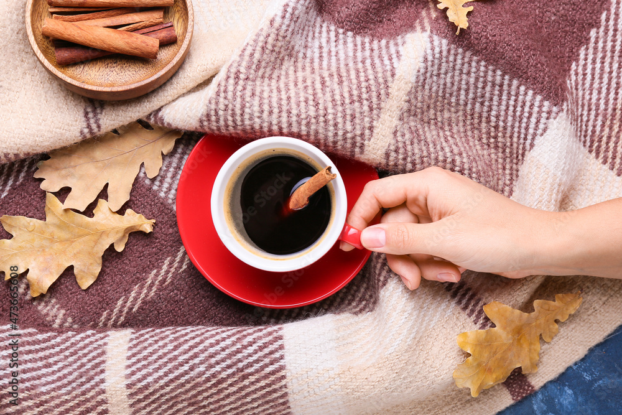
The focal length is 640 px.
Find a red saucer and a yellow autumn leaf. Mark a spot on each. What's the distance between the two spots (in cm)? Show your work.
Red saucer: pixel (244, 272), depth ~ 46.8 cm
Yellow autumn leaf: pixel (106, 164), depth ~ 49.3 cm
Gap across the image ~ 13.6 cm
Depth gap = 49.3 - 46.8 = 2.5 cm
Distance = sqrt(gap across the image**2 + depth gap**2) = sqrt(13.6**2 + 2.5**2) = 13.8 cm
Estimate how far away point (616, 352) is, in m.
0.506
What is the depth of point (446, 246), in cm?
42.6
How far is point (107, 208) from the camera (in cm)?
49.0
